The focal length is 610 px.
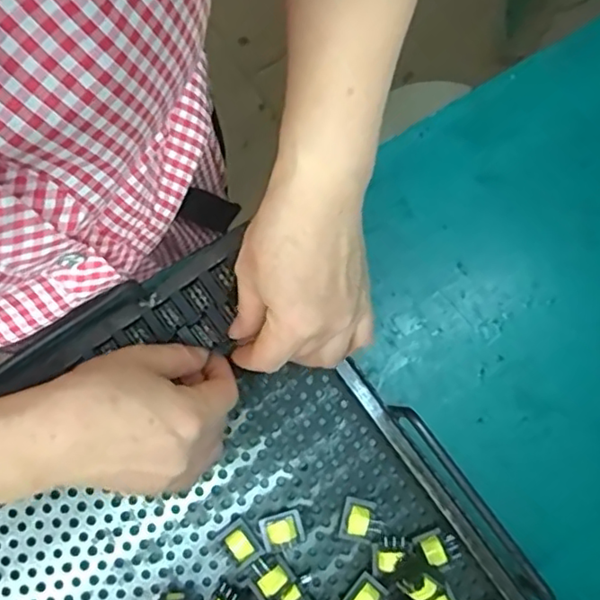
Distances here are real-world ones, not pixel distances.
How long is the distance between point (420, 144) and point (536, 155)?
0.268 feet

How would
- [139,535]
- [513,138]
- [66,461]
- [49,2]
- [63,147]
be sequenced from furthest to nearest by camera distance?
[513,138], [139,535], [66,461], [63,147], [49,2]

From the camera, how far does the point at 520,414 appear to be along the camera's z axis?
396mm

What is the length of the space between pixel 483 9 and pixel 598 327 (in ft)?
1.642

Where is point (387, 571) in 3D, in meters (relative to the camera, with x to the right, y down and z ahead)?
(0.051, 0.158, 0.356)

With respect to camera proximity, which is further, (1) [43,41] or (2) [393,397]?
(2) [393,397]

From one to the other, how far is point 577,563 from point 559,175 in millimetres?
255

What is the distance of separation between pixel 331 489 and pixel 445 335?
12.3cm

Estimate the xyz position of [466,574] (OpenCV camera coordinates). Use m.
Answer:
(0.101, 0.167, 0.373)

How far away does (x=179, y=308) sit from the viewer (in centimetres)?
37.6

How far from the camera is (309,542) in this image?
372mm

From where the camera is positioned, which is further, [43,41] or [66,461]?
[66,461]

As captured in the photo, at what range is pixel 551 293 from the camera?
1.351ft

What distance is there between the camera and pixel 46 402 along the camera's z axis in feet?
0.915

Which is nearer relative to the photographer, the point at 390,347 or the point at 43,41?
the point at 43,41

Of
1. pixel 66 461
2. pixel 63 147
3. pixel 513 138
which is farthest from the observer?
pixel 513 138

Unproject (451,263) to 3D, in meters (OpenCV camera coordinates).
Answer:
(0.102, -0.024, 0.412)

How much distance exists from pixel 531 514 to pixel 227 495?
0.192m

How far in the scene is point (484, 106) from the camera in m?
0.430

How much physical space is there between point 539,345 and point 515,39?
0.484 metres

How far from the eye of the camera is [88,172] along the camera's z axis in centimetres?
20.7

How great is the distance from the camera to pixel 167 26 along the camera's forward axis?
0.633 feet

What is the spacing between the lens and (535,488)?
39.2 cm
